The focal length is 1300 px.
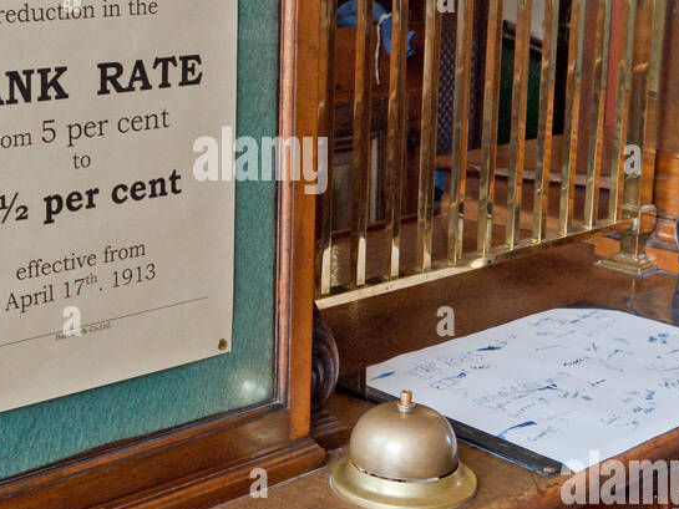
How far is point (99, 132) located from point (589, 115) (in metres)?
1.02

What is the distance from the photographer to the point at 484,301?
182 cm

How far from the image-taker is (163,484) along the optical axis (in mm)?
1155

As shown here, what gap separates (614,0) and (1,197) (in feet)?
3.81

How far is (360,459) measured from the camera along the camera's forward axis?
1.22 metres

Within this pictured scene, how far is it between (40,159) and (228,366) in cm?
30

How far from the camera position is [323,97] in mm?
1450

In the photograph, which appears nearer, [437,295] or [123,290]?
[123,290]

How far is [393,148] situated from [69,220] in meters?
0.56

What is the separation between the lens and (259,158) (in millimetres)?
1177

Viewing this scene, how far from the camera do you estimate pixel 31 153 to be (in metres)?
1.00

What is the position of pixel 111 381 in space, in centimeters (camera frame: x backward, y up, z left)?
(-110, -11, 19)

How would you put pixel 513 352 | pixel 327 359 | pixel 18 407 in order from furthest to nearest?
pixel 513 352
pixel 327 359
pixel 18 407

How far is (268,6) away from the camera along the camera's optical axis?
1152mm

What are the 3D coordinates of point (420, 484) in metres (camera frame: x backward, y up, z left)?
(-1.20, -0.21, -0.07)

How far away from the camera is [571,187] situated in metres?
1.83

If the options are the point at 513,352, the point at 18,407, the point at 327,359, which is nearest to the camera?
the point at 18,407

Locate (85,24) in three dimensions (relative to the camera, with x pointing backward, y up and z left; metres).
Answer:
(-1.01, 0.18, 0.20)

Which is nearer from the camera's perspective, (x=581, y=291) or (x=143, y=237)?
(x=143, y=237)

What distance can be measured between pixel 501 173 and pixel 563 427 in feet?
2.39

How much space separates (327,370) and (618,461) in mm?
300

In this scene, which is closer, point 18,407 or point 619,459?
point 18,407

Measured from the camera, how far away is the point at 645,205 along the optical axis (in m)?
1.94
